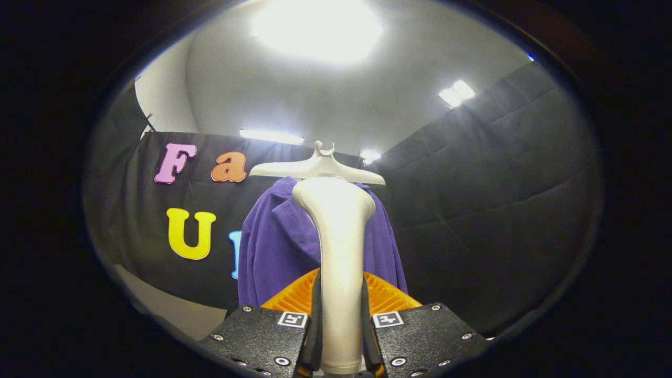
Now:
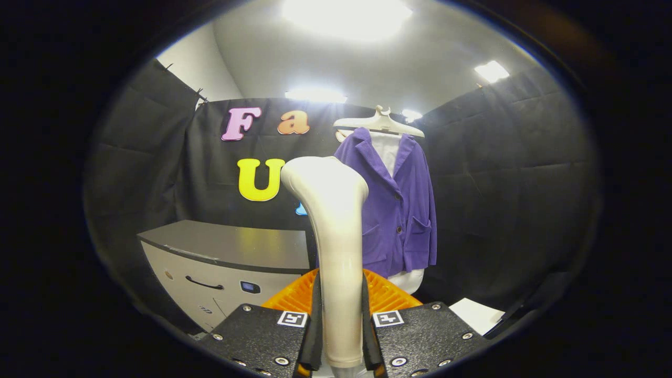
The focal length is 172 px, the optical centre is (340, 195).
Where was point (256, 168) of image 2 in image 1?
[185, 221]
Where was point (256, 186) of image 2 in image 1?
[186, 242]
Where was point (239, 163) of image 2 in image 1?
[169, 212]
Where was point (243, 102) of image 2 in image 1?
[181, 136]
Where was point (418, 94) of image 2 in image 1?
[378, 129]
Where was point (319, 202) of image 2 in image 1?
moved
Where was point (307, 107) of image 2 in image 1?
[247, 148]
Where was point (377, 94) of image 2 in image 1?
[333, 136]
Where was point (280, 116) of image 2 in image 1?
[215, 158]
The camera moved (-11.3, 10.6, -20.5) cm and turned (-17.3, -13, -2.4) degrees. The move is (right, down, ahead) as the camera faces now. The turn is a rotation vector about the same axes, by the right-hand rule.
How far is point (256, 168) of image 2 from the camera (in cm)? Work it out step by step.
Same point in image 1: (185, 221)
Lens distortion: too large to triangulate
Depth by eye ≈ 97.9 cm
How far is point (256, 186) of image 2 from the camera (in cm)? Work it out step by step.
Same point in image 1: (186, 242)
Lens distortion: too large to triangulate
Depth by eye ≈ 96.9 cm
